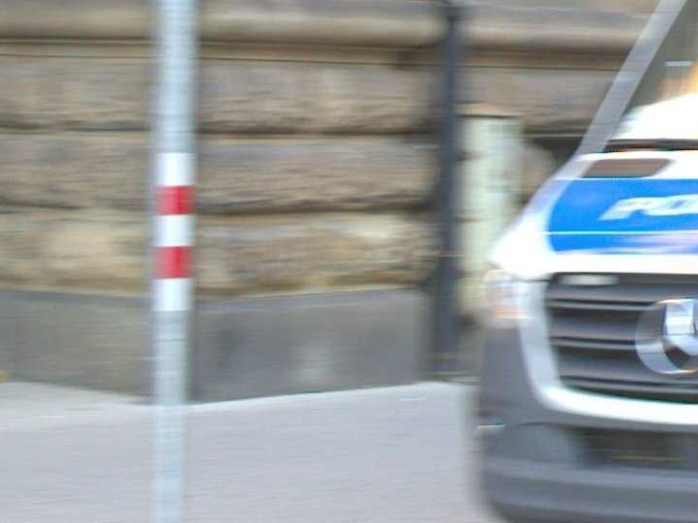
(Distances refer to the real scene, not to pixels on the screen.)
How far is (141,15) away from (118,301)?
1416 mm

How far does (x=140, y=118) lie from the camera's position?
16.3 m

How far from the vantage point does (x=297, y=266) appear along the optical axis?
16.2 meters

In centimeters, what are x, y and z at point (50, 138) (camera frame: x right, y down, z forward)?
(-151, -62, 1681)

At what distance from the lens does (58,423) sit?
49.2 ft

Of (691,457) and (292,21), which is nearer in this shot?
(691,457)

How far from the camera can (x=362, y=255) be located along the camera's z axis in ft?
54.6

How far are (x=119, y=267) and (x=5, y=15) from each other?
142cm

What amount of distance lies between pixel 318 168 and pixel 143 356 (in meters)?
1.26

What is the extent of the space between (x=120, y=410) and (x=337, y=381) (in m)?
1.43

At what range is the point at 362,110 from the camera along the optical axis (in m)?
16.6

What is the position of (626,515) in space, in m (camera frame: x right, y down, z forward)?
(0.74, 0.67, 8.82)

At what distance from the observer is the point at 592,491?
9.17 metres

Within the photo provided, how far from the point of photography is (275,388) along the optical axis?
1615cm

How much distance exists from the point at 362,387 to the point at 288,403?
2.00 ft

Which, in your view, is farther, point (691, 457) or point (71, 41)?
point (71, 41)

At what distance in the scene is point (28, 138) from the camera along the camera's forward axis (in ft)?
55.3

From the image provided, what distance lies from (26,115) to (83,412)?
203cm

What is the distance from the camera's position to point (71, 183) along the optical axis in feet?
54.3

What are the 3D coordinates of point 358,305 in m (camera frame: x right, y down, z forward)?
(0.05, 0.22, 16.64)
